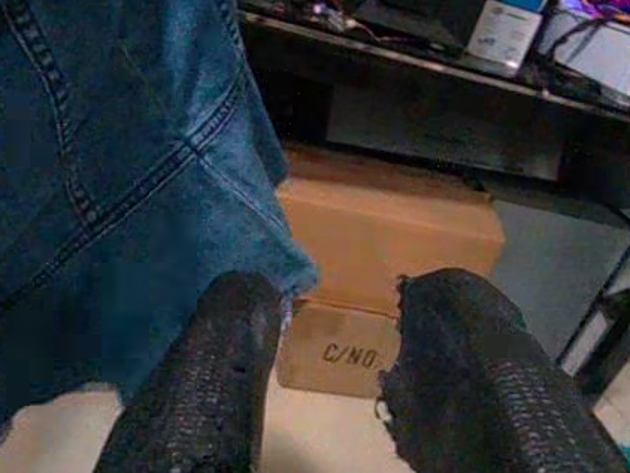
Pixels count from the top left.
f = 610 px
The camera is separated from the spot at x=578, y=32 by 1011 millimeters.
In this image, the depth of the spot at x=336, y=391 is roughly 1154 millimeters.
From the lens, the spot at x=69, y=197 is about 284 millimeters away.
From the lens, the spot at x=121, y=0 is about 264 millimeters away.
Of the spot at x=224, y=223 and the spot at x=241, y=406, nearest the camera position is the spot at x=241, y=406.
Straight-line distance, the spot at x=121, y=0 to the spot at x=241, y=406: 246 millimeters.
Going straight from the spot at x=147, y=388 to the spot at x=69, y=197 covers 240 millimeters.
